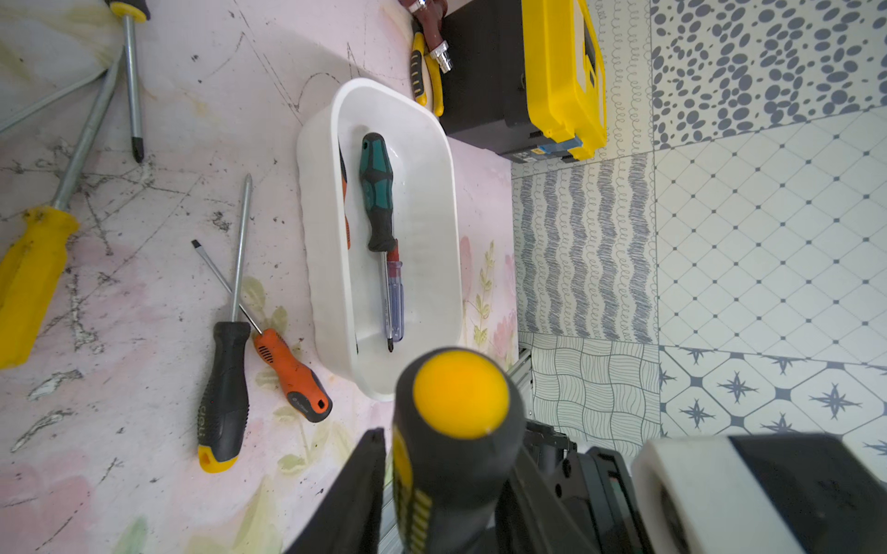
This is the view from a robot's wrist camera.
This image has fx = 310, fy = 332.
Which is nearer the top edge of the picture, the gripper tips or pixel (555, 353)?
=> Pixel (555, 353)
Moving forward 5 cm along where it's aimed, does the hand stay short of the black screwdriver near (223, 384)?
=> Yep
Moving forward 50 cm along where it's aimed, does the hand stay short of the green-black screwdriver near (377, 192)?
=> Nope
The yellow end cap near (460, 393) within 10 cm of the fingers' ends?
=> Yep
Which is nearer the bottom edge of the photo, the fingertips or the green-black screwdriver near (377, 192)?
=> The fingertips
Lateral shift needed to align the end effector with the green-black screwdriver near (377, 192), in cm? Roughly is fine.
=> 6 cm to the left
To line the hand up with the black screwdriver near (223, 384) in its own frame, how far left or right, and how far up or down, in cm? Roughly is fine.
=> 14 cm to the left, 6 cm down
